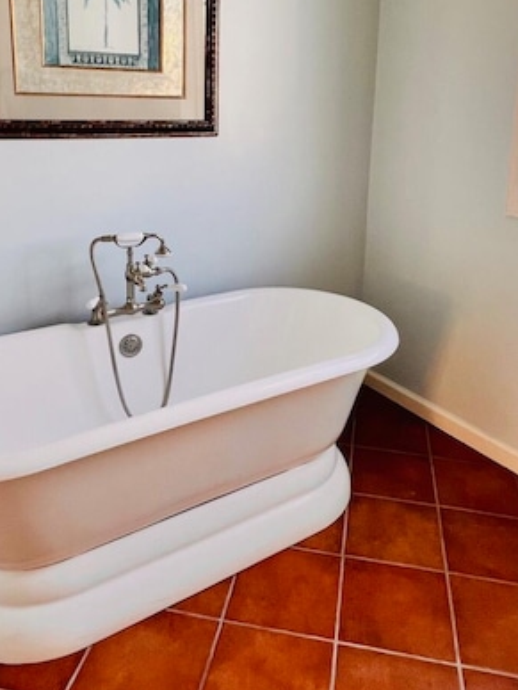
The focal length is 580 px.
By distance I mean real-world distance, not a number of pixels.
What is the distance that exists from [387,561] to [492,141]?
1367mm

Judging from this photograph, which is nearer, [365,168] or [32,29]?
[32,29]

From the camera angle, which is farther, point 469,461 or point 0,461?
point 469,461

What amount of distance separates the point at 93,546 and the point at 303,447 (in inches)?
24.0

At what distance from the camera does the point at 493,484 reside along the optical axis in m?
2.09

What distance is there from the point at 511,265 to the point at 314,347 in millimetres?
727

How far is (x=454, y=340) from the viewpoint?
225cm

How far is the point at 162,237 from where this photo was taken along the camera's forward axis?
78.5 inches

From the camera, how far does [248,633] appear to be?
152 cm

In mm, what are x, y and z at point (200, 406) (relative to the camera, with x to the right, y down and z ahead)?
(-136, 121, 1373)

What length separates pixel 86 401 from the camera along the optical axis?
6.06 feet

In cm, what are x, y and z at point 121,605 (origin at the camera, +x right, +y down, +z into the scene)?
(-33, 59, 150)

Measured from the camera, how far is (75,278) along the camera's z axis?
1.87 m

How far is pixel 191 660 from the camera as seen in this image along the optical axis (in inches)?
57.0

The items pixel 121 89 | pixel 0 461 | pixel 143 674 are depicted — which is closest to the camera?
pixel 0 461

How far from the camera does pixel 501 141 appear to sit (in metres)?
1.88

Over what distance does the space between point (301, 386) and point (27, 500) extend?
2.19 feet

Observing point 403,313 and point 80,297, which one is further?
point 403,313

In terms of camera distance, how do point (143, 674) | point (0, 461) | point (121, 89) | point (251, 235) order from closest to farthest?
point (0, 461) → point (143, 674) → point (121, 89) → point (251, 235)

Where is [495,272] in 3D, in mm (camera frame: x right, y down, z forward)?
(827, -277, 2029)

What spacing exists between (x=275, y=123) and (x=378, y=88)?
0.51 meters

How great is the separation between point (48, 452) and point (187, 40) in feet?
4.46

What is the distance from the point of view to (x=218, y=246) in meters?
2.13
